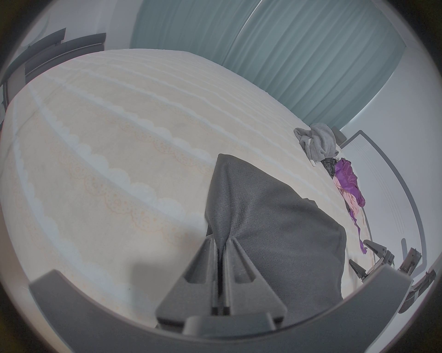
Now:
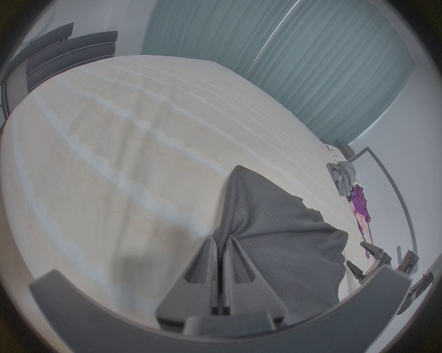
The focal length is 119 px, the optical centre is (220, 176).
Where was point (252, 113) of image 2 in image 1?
[174, 71]
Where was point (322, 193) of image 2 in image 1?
[248, 132]
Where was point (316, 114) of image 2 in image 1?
[301, 98]
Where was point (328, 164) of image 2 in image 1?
[296, 129]
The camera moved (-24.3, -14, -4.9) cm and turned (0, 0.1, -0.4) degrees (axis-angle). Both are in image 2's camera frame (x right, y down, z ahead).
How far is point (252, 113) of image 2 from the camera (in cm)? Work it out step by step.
Same point in image 1: (174, 71)
Lens distortion: too large to triangulate
Depth by eye ≈ 33.5 cm
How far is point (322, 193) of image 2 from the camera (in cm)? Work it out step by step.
Same point in image 1: (248, 132)
Lens distortion: too large to triangulate
Depth by eye ≈ 28.3 cm
